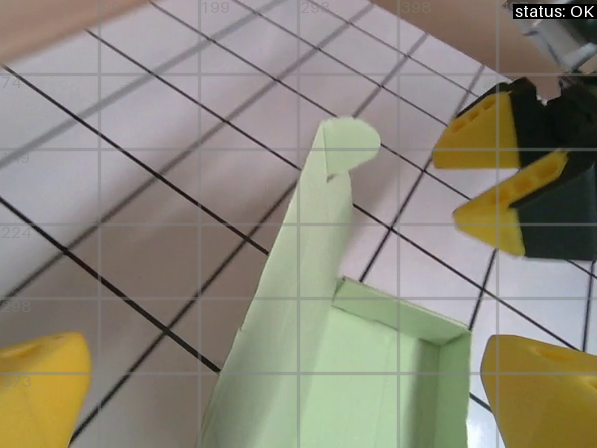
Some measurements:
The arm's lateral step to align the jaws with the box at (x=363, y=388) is 59 mm right.
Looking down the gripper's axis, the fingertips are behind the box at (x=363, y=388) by 134 mm.
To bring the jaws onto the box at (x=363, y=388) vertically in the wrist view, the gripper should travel 175 mm down.
